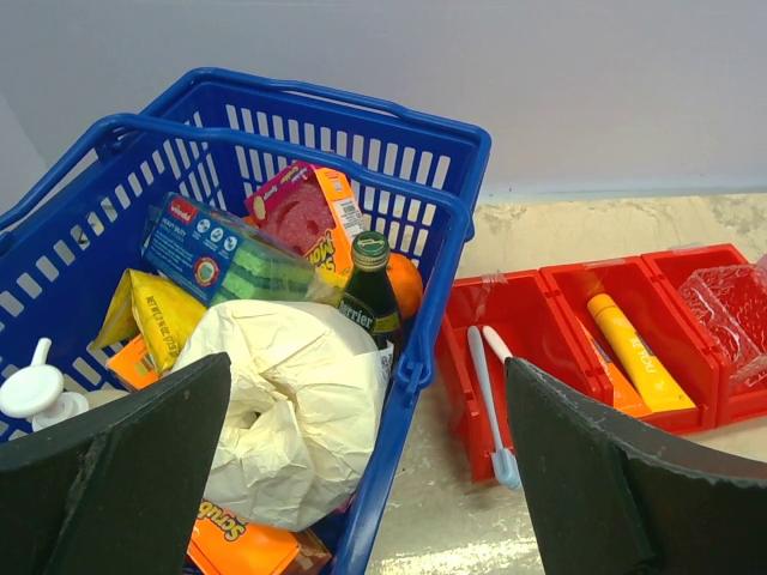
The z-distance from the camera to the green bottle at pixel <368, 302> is 359 mm.
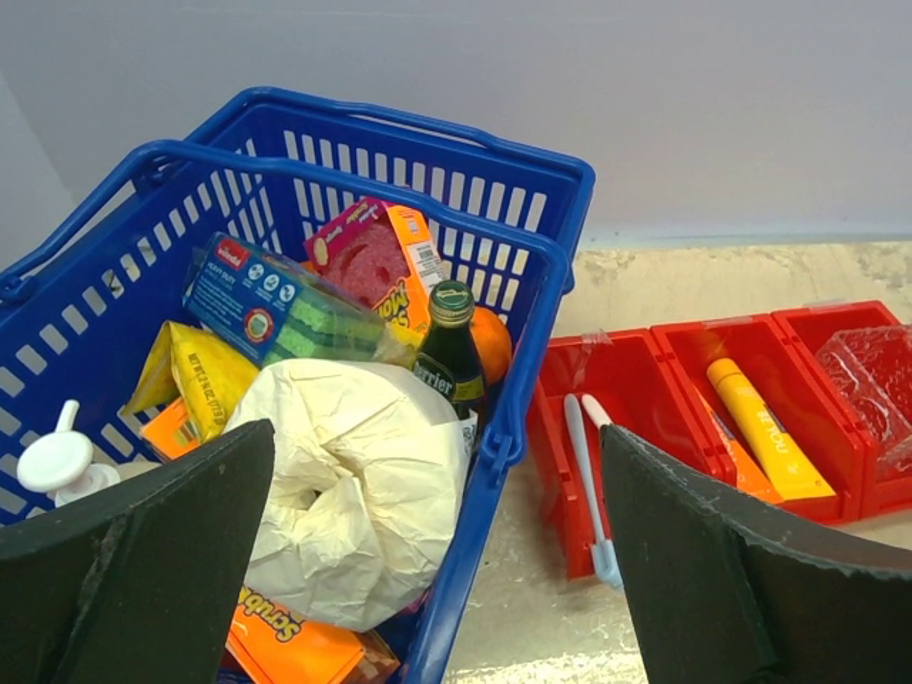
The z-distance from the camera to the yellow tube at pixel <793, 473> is 436 mm.
